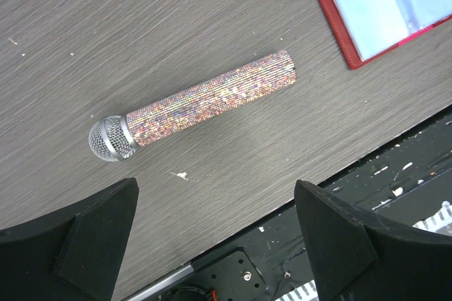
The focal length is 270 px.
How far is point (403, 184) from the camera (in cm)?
33.7
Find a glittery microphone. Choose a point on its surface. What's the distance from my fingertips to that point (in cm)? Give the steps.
Where the fingertips would meet: pixel (214, 184), depth: about 14.9 cm
Glittery microphone: pixel (119, 134), depth: about 27.8 cm
Ahead = object depth - fingertip depth = 27.8 - 14.9 = 12.9 cm
Right of the fingertips: about -10.0 cm
Down from the fingertips: about -3.6 cm
Distance = sqrt(ahead^2 + right^2 + down^2) = sqrt(12.9^2 + (-10.0)^2 + (-3.6)^2) = 16.7 cm
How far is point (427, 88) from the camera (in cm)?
31.9
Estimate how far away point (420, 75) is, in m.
0.317
